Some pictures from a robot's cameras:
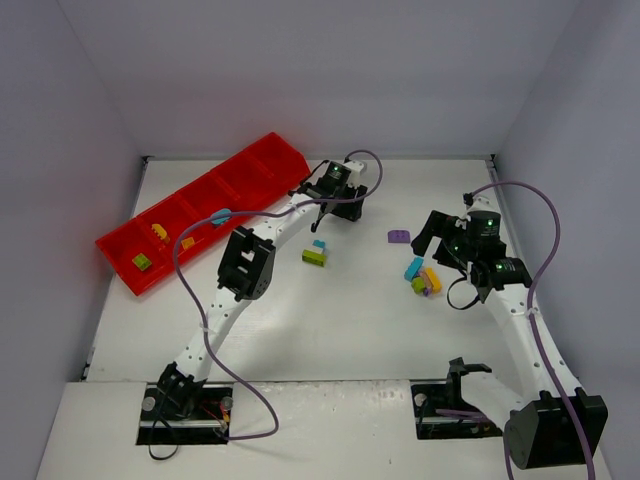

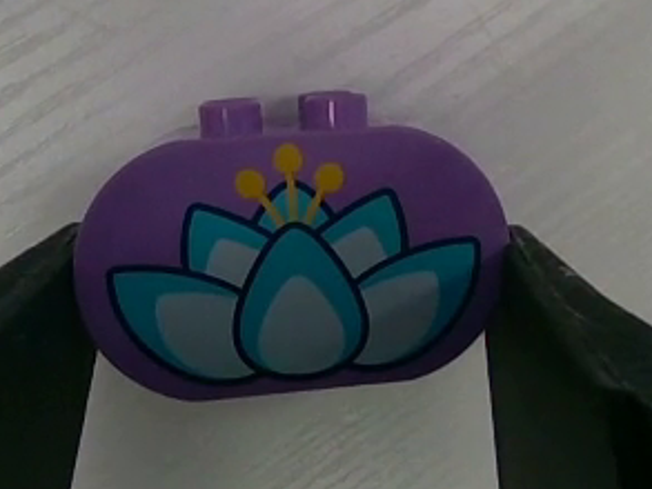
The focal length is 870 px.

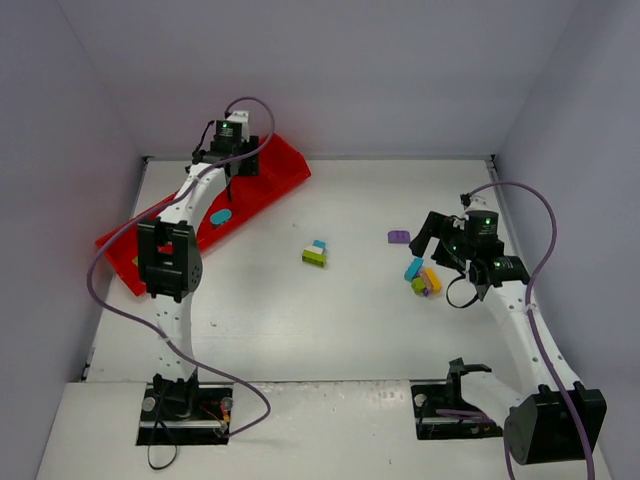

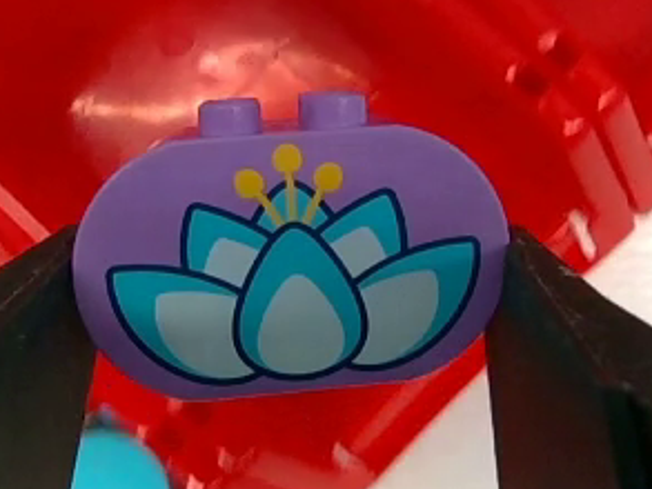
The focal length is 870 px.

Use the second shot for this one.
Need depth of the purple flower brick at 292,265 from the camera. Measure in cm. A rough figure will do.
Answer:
Somewhere near 12 cm.
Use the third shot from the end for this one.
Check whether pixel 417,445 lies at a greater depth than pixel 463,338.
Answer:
yes
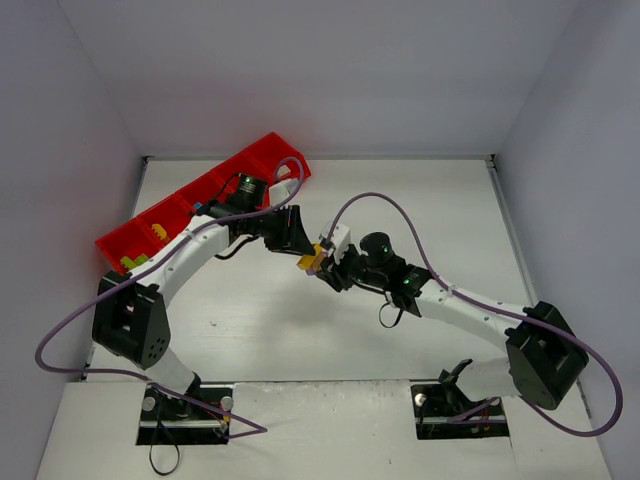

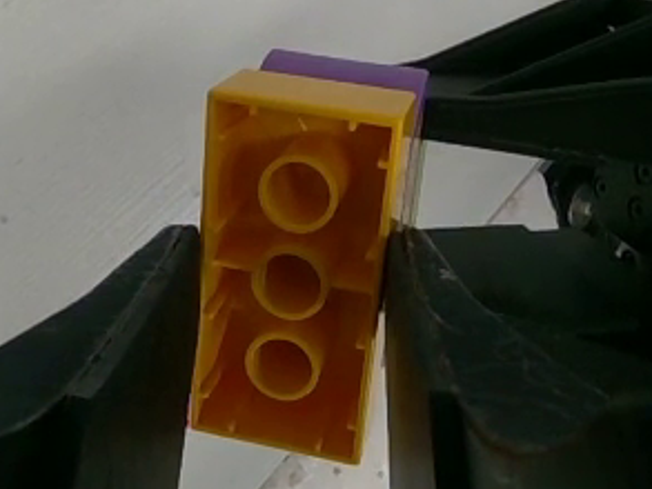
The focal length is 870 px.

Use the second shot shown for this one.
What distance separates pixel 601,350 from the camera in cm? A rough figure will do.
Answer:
The depth is 9 cm.
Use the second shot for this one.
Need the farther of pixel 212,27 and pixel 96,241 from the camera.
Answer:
Pixel 212,27 is further.
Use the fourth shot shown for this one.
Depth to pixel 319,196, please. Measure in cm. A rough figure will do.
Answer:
That's 12 cm.
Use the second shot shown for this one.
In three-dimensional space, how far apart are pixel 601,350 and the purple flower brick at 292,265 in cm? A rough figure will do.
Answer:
About 5 cm apart.
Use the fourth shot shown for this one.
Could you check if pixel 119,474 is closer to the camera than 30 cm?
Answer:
yes
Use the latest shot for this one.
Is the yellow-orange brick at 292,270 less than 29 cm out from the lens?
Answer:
yes
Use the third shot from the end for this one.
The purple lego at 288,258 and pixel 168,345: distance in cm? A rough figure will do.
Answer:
The distance is about 2 cm.
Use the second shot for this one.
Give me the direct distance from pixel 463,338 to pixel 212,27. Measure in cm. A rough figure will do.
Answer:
7 cm or so.
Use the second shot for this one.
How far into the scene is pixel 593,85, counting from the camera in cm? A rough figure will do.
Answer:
Around 16 cm.
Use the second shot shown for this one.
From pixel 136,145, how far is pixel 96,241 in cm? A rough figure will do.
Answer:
I'd say 3 cm.
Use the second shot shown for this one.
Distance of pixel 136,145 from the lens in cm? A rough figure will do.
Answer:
15 cm, roughly.
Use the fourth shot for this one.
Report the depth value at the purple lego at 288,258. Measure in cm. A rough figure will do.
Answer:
About 12 cm.
